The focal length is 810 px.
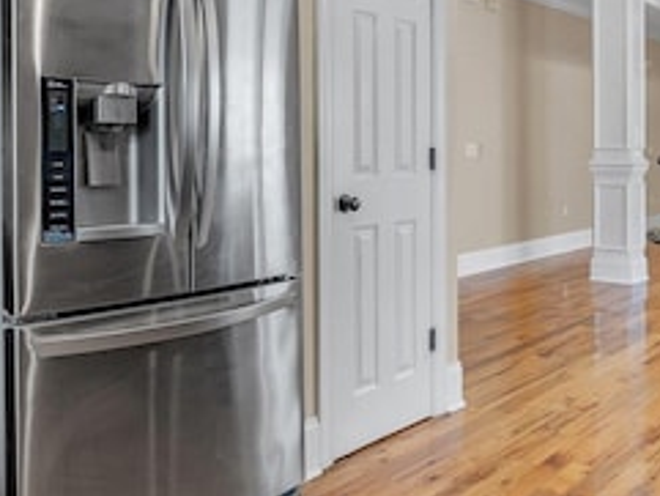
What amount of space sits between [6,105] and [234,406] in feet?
3.37

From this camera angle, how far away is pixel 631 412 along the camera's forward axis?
3.41 meters

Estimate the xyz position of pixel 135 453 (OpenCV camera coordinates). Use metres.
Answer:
(-0.49, 0.51, 2.11)

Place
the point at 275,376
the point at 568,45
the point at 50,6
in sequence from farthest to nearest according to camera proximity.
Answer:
the point at 568,45, the point at 275,376, the point at 50,6

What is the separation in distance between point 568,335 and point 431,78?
2145 mm

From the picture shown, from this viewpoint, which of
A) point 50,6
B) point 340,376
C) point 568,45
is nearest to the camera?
point 50,6

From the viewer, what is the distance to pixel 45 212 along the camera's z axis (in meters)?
1.89

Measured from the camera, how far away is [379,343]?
3.09 metres

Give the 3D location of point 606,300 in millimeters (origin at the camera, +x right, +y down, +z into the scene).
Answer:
(1989, 356, 5841)

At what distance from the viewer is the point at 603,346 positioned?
4.49 m

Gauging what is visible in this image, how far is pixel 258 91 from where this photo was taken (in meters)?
2.32

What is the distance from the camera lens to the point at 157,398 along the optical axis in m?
2.14

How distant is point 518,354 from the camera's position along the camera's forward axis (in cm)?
433

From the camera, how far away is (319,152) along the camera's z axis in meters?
2.76

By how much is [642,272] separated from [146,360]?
211 inches

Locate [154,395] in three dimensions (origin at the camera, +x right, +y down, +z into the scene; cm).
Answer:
(-45, 37, 213)

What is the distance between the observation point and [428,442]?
10.3 feet

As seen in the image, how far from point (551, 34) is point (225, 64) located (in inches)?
253

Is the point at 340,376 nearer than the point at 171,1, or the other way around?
the point at 171,1

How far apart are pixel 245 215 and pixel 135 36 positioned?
0.59 meters

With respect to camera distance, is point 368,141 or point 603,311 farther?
point 603,311

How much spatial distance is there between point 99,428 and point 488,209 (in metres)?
5.42

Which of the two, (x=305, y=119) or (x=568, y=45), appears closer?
(x=305, y=119)
